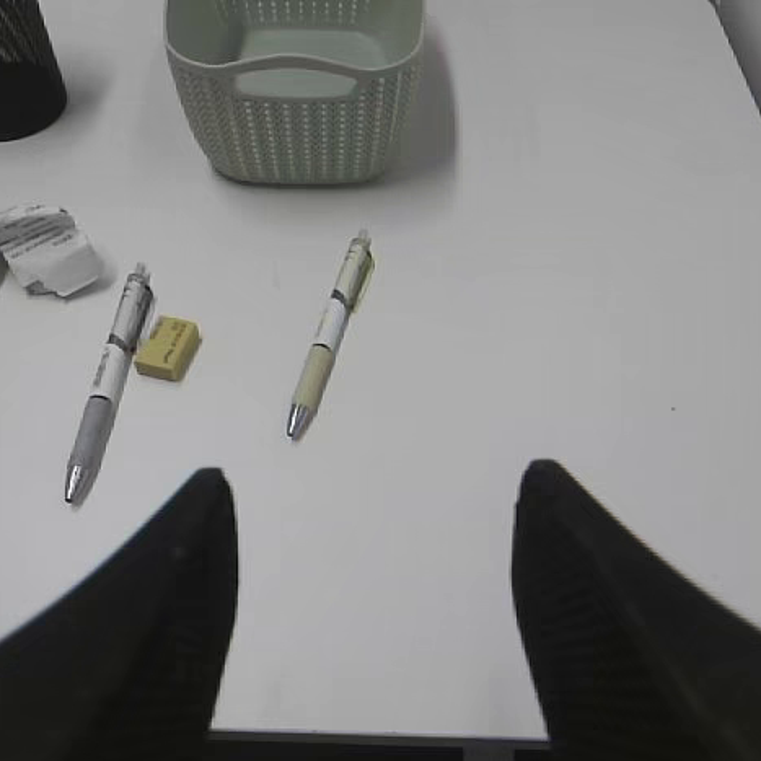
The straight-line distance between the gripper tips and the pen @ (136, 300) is 339 millimetres.
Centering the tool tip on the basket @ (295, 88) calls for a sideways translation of 41 millimetres to the left.
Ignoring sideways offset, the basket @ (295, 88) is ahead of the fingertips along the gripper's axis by 389 millimetres.
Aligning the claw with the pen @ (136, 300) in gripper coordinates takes 125 millimetres to the left and 74 millimetres down.
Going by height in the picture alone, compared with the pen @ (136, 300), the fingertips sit lower.
